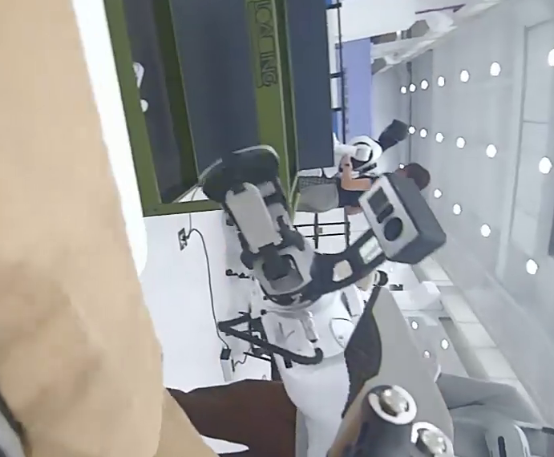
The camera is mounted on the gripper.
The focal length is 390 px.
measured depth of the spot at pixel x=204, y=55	1.241 metres
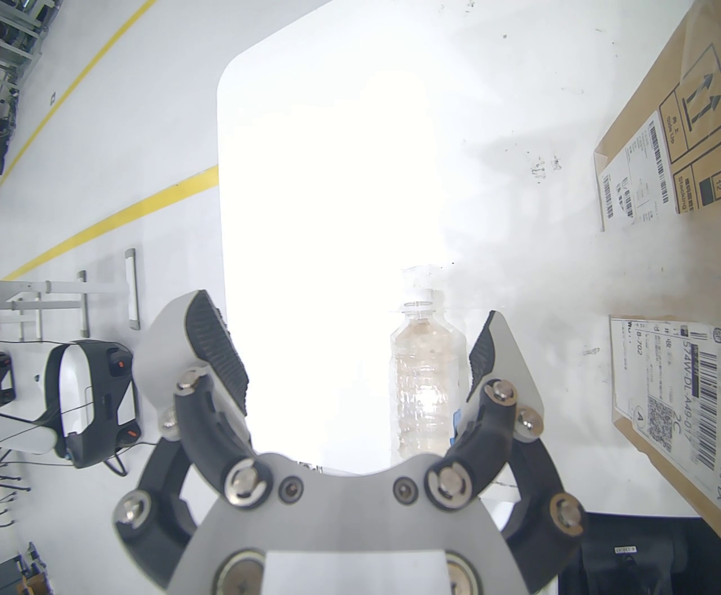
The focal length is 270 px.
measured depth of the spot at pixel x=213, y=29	1.258 metres
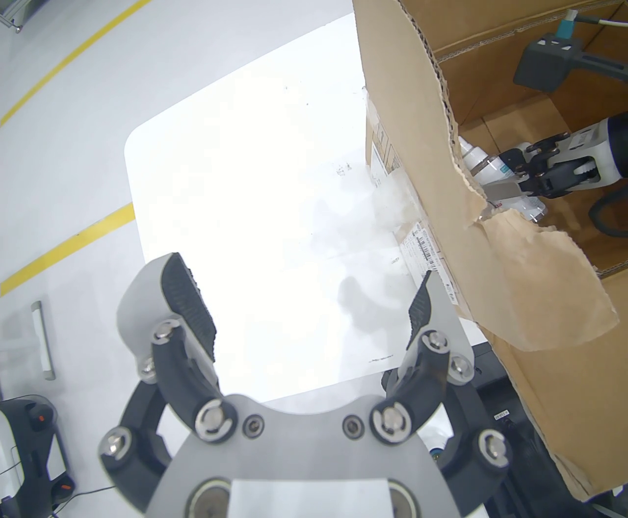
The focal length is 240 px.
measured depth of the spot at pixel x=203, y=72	1.192 metres
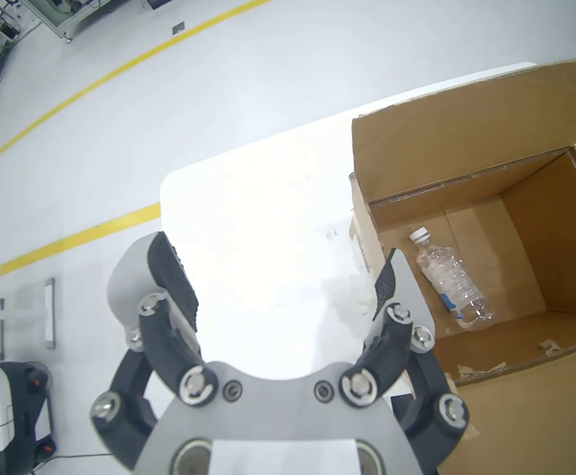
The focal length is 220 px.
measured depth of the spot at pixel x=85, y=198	1.480 metres
